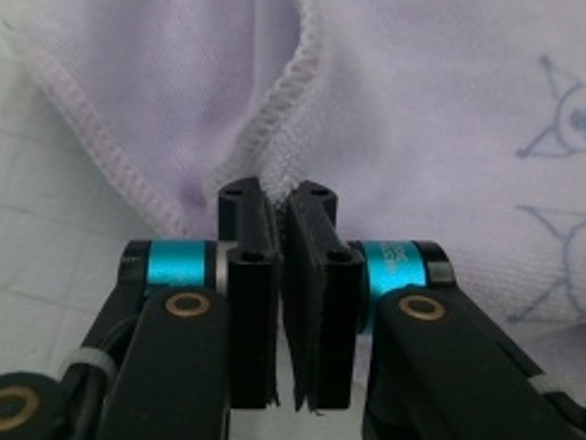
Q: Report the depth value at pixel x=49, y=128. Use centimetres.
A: 12.9
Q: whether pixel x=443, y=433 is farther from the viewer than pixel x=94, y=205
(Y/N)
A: N
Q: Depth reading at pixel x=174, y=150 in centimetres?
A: 12.8
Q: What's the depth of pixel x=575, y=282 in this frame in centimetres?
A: 12.1
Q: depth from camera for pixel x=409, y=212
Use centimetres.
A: 13.2
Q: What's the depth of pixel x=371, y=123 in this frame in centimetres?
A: 13.7
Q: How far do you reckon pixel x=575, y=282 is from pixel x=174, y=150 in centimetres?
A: 9.5
